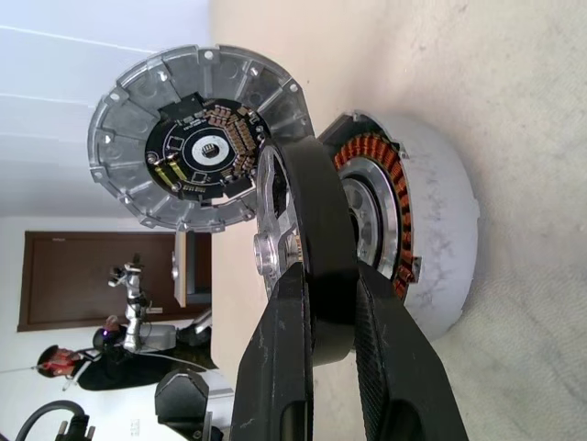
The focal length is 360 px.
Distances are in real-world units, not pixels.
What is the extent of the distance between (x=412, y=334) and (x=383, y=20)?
14.9 centimetres

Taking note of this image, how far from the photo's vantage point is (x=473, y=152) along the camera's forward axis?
11.7 cm

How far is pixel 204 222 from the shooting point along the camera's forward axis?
18.1 centimetres

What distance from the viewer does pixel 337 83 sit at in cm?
20.4

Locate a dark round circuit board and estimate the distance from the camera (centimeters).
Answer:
[204, 154], 15.6 centimeters

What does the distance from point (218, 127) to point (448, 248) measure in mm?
99

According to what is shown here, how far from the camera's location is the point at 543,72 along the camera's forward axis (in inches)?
3.79

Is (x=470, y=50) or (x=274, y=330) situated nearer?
(x=274, y=330)

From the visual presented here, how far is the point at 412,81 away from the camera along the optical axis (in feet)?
0.48

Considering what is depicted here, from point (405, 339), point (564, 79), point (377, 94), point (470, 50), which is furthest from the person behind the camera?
point (377, 94)

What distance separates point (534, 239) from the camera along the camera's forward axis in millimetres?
97

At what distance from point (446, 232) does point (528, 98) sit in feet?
0.14

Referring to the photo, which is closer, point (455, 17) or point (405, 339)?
point (405, 339)

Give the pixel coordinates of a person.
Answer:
[56, 363]

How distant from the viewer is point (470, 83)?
0.12 metres

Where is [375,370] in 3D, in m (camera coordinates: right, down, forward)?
(0.016, 0.028, 0.066)

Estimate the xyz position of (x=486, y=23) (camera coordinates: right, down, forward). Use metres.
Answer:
(0.063, -0.062, 0.113)

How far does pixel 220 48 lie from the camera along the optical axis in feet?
0.40

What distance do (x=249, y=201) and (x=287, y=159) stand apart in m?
0.09
